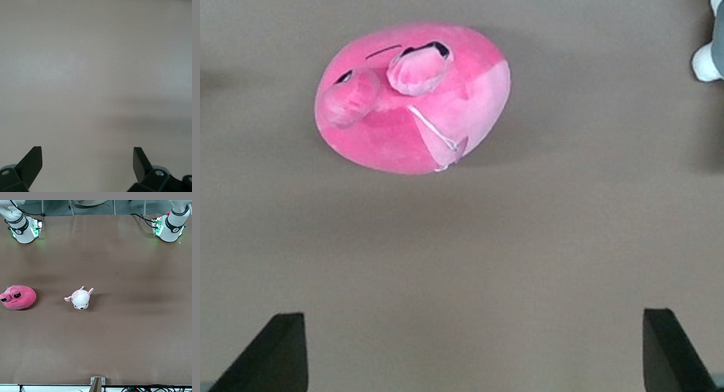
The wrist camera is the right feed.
* **the pink toy near (x=417, y=118) lateral side:** Left
* **the pink toy near (x=417, y=118) offset above or below gripper aim (wrist camera):** Up by 1.6 cm
